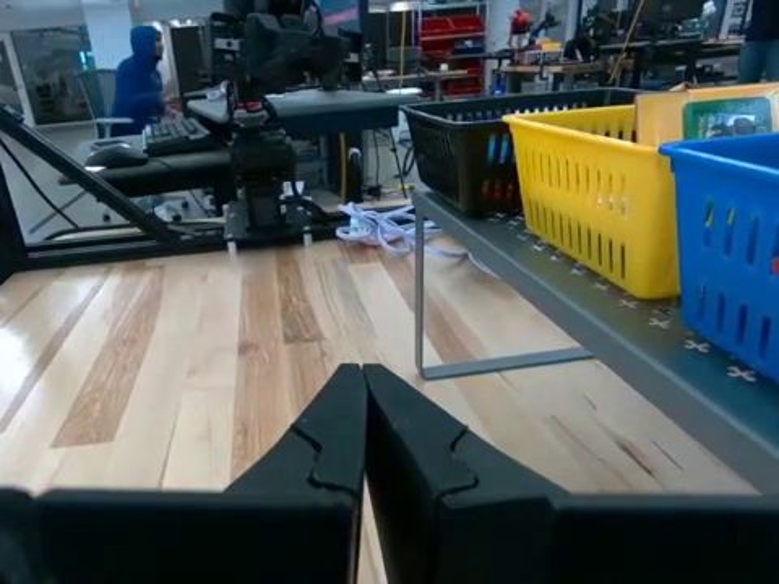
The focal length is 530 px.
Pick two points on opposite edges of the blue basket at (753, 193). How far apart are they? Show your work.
Real size: about 6.6 cm
Opposite edges: (745, 137), (745, 362)
Size in the image = 362 - 137 = 225 px
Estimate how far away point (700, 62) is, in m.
3.841
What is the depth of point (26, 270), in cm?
73.8
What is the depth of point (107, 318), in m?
0.572
